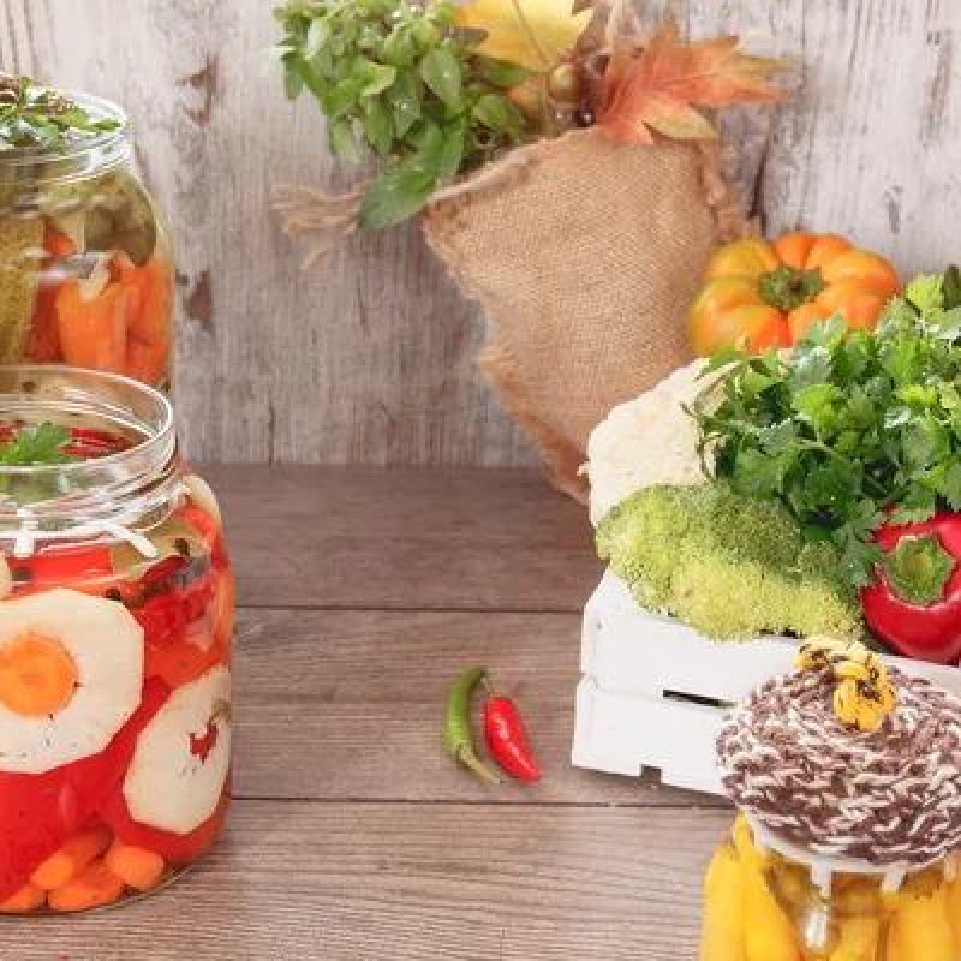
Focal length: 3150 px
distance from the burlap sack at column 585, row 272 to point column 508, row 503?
About 0.12 metres
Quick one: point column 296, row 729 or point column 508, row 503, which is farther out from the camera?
Point column 508, row 503
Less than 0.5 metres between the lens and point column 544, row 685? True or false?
False
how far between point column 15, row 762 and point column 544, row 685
About 0.26 metres
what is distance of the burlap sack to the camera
About 1.32 metres
